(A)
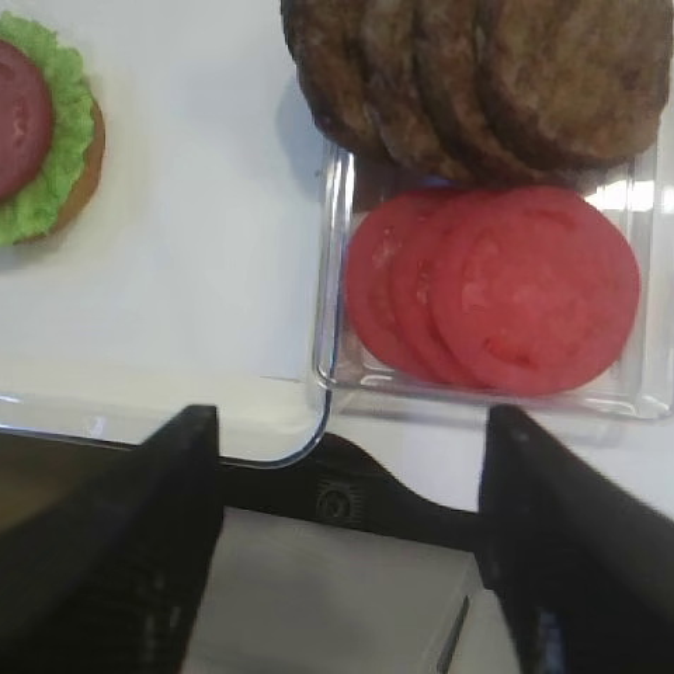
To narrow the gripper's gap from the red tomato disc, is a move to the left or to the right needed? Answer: right
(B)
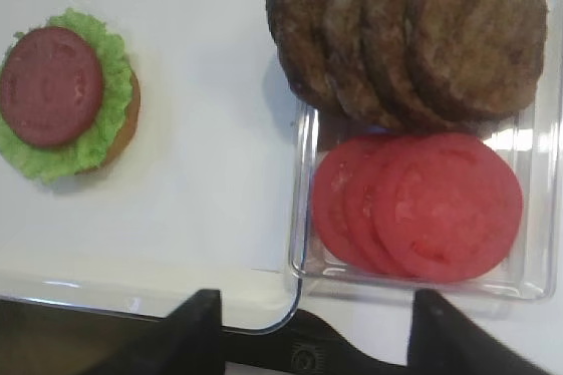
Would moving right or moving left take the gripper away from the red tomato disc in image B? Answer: left
